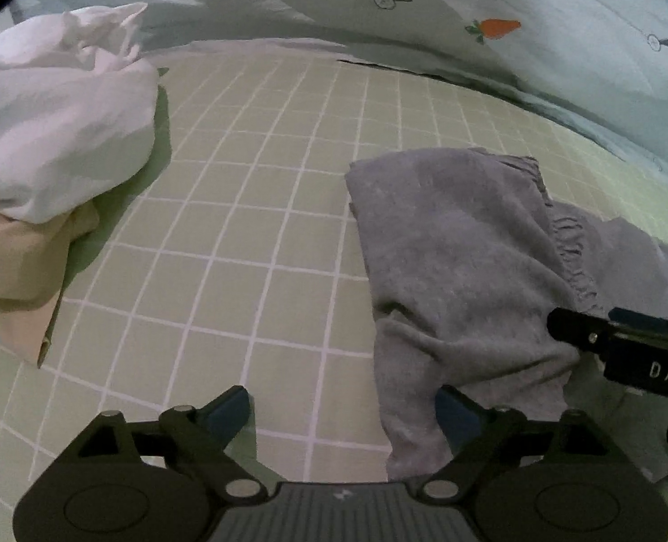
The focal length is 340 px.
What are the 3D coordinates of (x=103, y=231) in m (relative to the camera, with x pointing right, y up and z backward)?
(-0.167, 0.034, -0.198)

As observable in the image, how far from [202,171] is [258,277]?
0.371ft

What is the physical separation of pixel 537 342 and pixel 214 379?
16.2cm

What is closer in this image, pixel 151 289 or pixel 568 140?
pixel 151 289

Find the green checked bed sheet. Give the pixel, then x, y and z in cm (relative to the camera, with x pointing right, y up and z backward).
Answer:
[262, 201], at (-4.8, 4.7, -22.0)

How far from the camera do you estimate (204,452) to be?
0.067 metres

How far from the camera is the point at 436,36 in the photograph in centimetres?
33.0

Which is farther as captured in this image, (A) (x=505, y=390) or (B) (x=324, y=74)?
(B) (x=324, y=74)

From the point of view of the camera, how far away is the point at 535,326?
143 millimetres

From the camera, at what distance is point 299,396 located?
14.9cm

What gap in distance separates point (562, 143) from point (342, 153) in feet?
1.029

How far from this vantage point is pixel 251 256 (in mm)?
194

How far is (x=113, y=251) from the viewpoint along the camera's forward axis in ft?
0.620

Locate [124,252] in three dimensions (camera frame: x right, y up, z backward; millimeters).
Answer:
(-138, 16, -189)

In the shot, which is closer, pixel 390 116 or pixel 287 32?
pixel 390 116

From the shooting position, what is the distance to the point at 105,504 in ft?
0.133

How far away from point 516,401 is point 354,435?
79 millimetres

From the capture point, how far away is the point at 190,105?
29.9 centimetres
